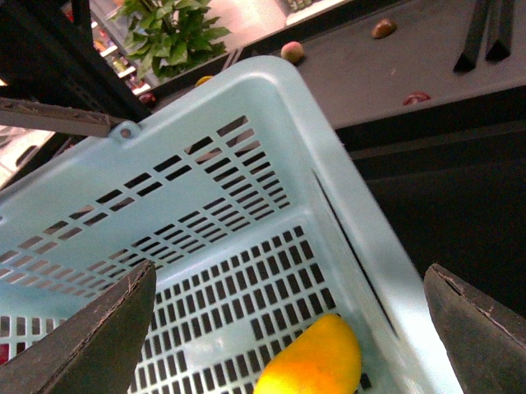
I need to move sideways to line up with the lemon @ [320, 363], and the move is 36 mm to the right.
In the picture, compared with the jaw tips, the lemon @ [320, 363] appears lower.
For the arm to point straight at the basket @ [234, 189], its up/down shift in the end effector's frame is 71 mm down.
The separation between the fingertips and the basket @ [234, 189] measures 205 mm.
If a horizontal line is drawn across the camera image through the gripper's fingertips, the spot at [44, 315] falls below it.
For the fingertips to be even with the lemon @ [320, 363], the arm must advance 78 mm.
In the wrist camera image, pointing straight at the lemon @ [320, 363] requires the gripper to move down.
